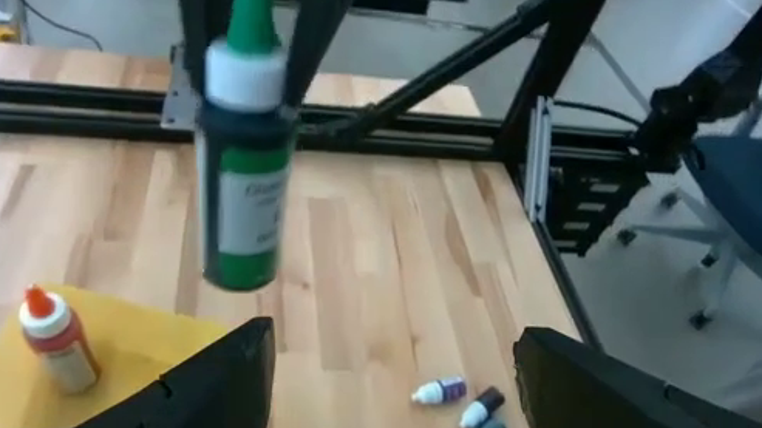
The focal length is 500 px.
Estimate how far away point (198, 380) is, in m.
0.073
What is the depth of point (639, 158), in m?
0.723
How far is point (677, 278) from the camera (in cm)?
187.3
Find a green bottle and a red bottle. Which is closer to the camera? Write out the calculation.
Green bottle: pixel (246, 129), depth ~ 16.0 cm
Red bottle: pixel (50, 320), depth ~ 32.7 cm
Comparison: 16.0 < 32.7
Closer: green bottle
